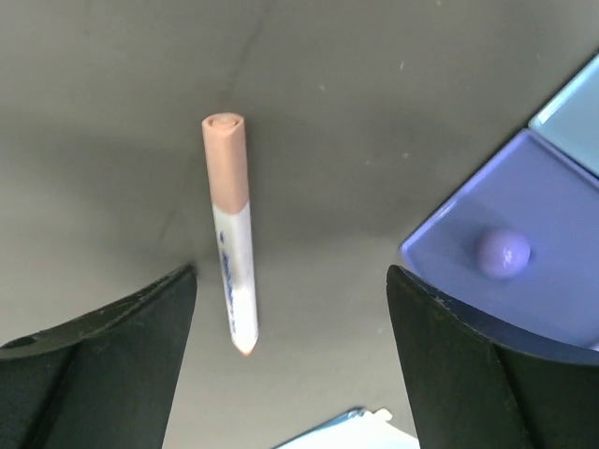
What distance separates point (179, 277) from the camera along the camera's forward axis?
13.3cm

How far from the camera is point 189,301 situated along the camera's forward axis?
14.6 centimetres

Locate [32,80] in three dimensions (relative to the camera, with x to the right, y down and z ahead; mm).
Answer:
(-68, -37, 92)

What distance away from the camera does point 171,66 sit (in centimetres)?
9.8

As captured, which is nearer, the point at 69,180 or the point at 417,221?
the point at 69,180

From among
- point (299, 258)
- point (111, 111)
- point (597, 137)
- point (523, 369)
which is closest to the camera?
point (523, 369)

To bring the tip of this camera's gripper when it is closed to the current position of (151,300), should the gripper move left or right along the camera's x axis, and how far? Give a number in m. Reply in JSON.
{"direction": "left", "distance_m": 0.040}

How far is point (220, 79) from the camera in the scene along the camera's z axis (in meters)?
0.10

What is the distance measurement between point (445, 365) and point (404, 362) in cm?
3.7

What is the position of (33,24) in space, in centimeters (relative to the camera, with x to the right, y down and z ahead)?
(-6.2, -4.7, 8.5)

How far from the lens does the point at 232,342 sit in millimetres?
193

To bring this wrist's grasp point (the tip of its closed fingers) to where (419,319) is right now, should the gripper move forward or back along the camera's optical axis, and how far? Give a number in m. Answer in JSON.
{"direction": "back", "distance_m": 0.035}

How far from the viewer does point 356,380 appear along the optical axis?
268 millimetres

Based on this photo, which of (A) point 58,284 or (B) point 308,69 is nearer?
(B) point 308,69

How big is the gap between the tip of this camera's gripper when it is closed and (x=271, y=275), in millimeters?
19

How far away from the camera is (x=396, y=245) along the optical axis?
0.572ft

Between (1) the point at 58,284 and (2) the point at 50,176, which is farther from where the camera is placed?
(1) the point at 58,284

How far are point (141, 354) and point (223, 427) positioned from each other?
0.20 meters

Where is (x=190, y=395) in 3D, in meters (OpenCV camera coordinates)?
(-0.066, 0.101, 0.220)

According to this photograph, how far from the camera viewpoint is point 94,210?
121mm

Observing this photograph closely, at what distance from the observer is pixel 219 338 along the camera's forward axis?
0.19 m

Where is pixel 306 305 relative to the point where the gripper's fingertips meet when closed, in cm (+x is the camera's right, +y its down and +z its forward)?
(0.7, 2.0, 3.9)

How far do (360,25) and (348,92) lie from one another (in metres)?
0.02

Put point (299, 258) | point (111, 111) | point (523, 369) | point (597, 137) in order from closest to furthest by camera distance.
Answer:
point (523, 369)
point (111, 111)
point (597, 137)
point (299, 258)

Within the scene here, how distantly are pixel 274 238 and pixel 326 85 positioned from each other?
6.4 centimetres

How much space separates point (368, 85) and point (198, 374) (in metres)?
0.17

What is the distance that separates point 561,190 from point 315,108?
90 mm
